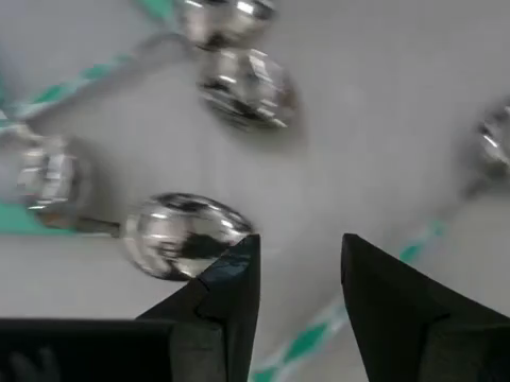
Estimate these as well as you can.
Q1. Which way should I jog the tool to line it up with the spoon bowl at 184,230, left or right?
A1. Left

